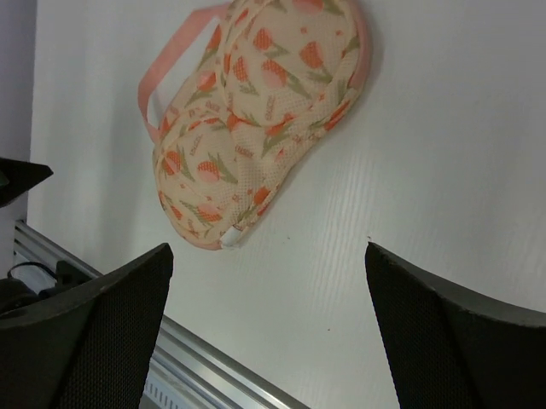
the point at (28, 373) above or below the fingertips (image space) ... below
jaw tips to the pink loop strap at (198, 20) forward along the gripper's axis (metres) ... 0.344
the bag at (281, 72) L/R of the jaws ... right
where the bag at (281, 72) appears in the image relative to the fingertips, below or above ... above
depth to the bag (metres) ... 0.289
